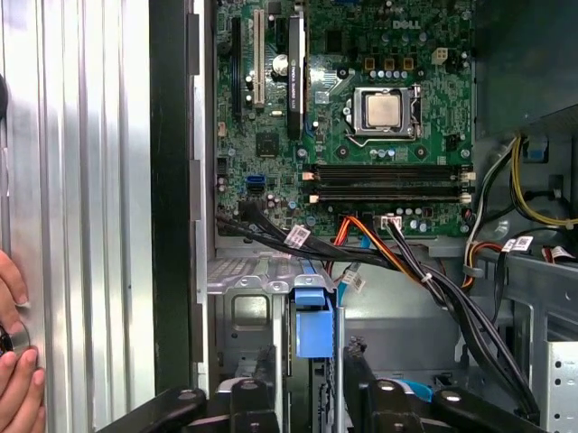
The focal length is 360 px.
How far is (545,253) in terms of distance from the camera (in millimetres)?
294

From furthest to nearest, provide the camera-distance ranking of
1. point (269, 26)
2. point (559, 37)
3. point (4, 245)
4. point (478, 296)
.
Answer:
point (4, 245) → point (269, 26) → point (478, 296) → point (559, 37)

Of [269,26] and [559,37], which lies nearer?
[559,37]

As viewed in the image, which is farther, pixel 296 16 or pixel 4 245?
pixel 4 245

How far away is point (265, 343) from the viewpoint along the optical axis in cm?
35.6

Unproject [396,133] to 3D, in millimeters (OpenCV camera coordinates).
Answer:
(101, -82, 335)

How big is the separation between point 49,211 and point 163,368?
0.842 ft

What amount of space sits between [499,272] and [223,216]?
23.8cm

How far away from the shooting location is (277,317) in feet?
0.663

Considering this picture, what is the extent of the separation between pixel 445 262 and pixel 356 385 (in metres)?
0.275

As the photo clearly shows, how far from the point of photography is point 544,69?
257 millimetres

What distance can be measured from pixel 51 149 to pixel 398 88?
34.2 cm

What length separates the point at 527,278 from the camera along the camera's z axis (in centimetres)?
26.4

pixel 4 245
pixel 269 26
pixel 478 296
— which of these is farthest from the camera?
pixel 4 245

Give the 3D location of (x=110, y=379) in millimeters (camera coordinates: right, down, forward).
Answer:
(-183, 163, 362)

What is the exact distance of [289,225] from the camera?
33.8 centimetres

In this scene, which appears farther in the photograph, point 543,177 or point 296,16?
point 543,177

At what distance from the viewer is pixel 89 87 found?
350 mm

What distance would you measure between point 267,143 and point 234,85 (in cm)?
6.2

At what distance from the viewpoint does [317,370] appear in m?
0.208

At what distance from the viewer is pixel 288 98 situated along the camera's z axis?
269 millimetres

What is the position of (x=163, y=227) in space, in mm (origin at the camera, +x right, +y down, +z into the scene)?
(-64, 4, 181)

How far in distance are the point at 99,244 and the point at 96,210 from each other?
3.4 centimetres
